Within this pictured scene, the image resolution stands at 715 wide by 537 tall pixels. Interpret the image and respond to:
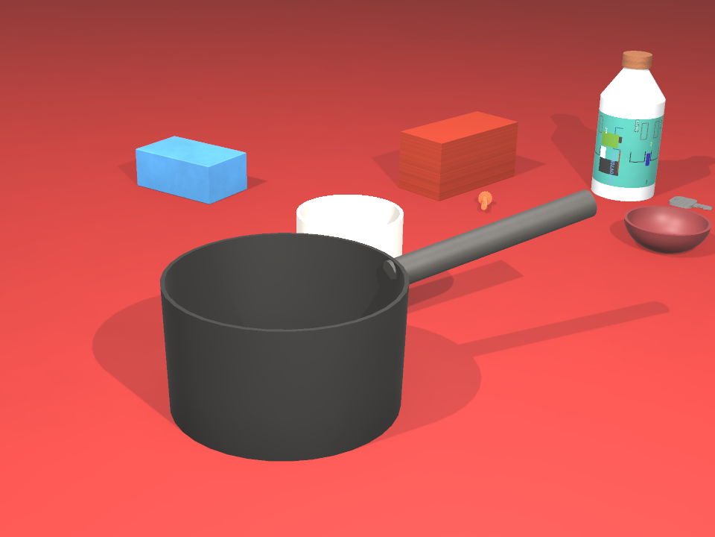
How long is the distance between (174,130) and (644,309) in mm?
699

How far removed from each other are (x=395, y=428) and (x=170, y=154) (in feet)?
1.75

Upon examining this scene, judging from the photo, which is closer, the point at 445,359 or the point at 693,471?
the point at 693,471

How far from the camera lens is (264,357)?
726 mm

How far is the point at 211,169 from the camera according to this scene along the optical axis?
119.6 cm

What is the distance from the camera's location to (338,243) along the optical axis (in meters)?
0.87

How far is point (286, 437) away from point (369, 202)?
0.31m

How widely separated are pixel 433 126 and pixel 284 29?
0.86m

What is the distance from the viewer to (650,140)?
48.07 inches

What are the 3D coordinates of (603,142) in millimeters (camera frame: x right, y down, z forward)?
(262, -134, 1235)

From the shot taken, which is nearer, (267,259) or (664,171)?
(267,259)

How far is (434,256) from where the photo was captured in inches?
32.82

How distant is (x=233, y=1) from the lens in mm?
2307

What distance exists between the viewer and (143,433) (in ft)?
2.58

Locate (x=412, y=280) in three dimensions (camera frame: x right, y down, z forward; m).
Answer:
(0.040, 0.008, 0.831)

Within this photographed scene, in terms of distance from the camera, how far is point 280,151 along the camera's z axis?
1.38 meters

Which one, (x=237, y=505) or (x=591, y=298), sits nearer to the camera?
(x=237, y=505)

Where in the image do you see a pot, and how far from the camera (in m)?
(308, 368), 0.731 m

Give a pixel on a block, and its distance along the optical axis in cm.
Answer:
[457, 155], 123.1 cm
